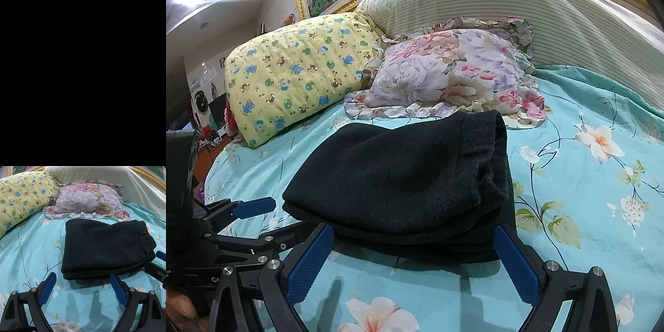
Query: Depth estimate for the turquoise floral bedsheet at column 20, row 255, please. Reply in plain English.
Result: In camera coordinates, the turquoise floral bedsheet at column 20, row 255 has a depth of 18.0 centimeters.
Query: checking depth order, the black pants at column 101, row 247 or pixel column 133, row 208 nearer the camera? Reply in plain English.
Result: In the comparison between the black pants at column 101, row 247 and pixel column 133, row 208, the closer to the camera is the black pants at column 101, row 247.
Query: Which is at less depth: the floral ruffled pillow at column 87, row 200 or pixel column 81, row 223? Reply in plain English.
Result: When the floral ruffled pillow at column 87, row 200 and pixel column 81, row 223 are compared by distance to the camera, the closer is pixel column 81, row 223.
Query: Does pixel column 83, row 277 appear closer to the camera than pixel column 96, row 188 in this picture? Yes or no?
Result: yes
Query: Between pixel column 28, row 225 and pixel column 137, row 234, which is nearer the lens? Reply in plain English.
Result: From the camera's viewpoint, the closer of pixel column 137, row 234 and pixel column 28, row 225 is pixel column 137, row 234.
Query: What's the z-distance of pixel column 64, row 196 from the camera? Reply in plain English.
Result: The distance from the camera to pixel column 64, row 196 is 34.4 centimeters.
